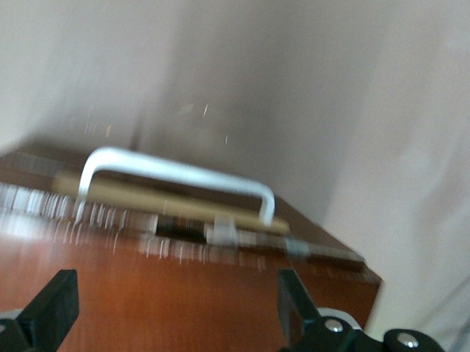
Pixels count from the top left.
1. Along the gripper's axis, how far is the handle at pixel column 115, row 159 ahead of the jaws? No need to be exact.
11 centimetres.
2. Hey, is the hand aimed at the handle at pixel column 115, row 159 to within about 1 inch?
No.
